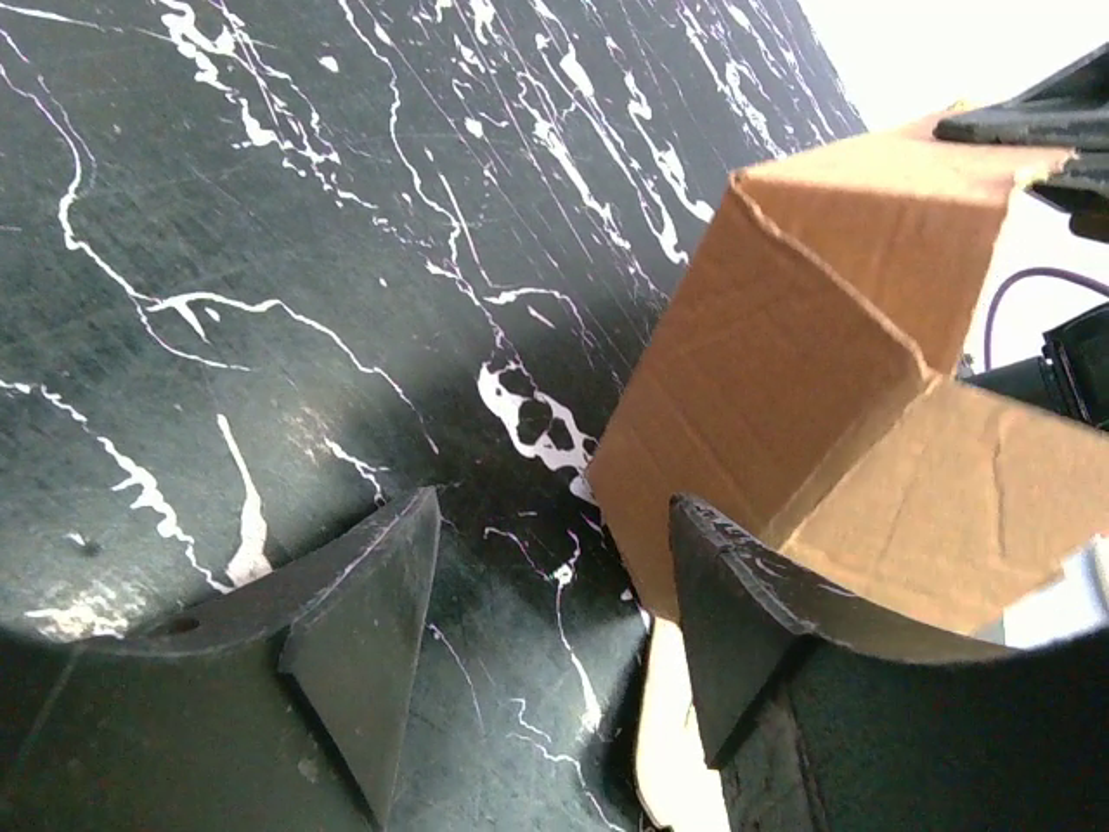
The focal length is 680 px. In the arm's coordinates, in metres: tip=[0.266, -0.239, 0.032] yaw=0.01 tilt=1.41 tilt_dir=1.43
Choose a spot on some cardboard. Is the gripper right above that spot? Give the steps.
Cardboard: at (791, 397)
Where the gripper would land: (477, 535)
Gap right in the picture ≈ 0.018 m
Gap up in the picture ≈ 0.014 m
Picture right, in the arm's axes = (cos(yaw), sin(yaw)) = (cos(0.01), sin(0.01)) = (1.000, 0.010)
Picture up, in the arm's axes = (-sin(yaw), cos(yaw)) = (-0.010, 1.000)
Move = gap right × picture right + gap up × picture up = 0.018 × (1.000, 0.010) + 0.014 × (-0.010, 1.000) = (0.018, 0.014) m
New position = tip + move = (0.266, -0.239) + (0.018, 0.014) = (0.284, -0.225) m
Distance to move = √(0.018² + 0.014²) = 0.023 m
Lined up (within 0.02 m)? 0.023 ≥ 0.02, so no
